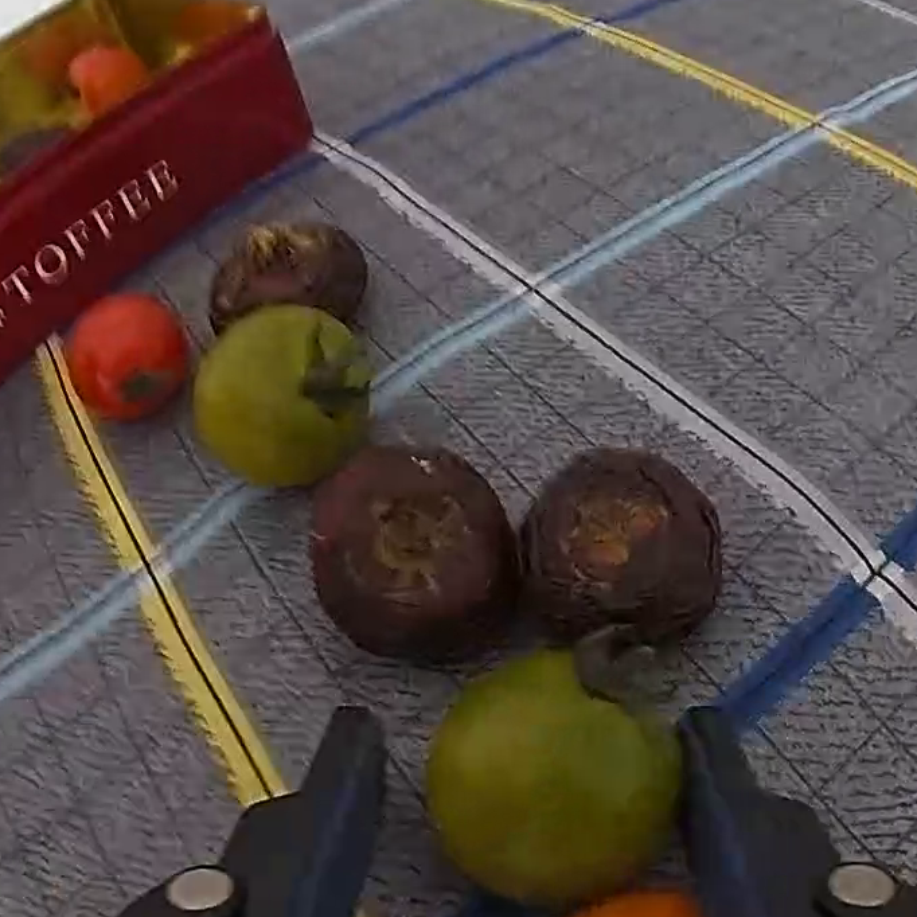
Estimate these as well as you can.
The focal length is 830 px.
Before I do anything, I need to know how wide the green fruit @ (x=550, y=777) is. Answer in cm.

around 3.5 centimetres

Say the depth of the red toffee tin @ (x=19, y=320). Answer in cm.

around 20.3 centimetres

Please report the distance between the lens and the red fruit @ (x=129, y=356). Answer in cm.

around 17.1 centimetres

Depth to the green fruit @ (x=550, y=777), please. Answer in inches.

around 3.9 inches

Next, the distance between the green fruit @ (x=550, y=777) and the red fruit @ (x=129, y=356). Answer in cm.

around 13.6 centimetres

